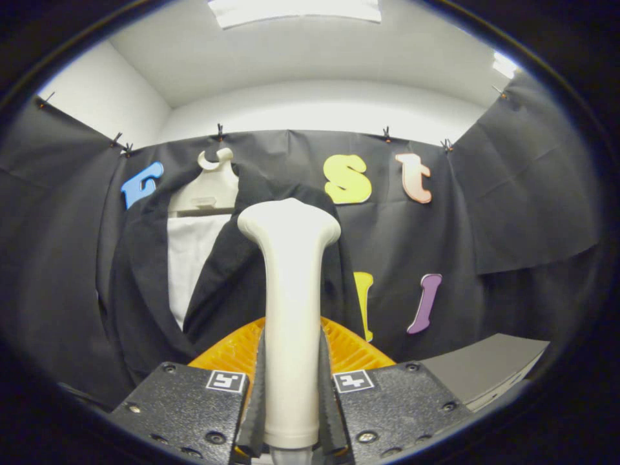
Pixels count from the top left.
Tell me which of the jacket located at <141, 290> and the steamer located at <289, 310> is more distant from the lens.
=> The jacket lies farther out.
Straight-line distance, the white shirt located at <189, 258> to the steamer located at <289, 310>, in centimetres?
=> That's roughly 21 cm.
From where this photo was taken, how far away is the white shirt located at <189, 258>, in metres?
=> Looks like 0.26 m.
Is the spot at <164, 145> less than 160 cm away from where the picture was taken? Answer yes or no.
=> yes
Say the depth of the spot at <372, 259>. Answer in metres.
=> About 0.72 m.
